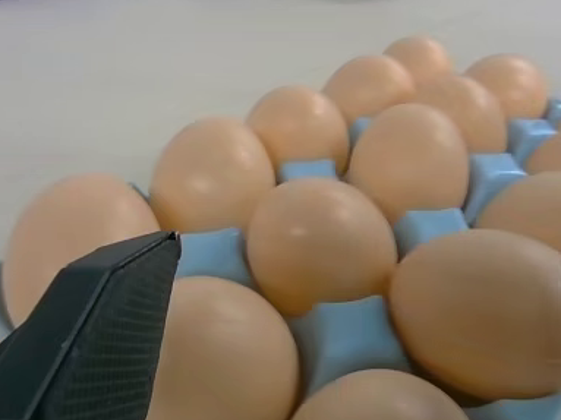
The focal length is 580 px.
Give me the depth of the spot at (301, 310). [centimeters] About 15.0 cm
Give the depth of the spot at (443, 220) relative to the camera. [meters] About 0.167 m
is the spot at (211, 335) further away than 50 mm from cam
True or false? True
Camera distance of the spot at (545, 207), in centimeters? About 16.3 cm
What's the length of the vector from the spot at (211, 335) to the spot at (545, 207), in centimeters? About 10.4 cm
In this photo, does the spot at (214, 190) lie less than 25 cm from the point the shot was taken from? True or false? True
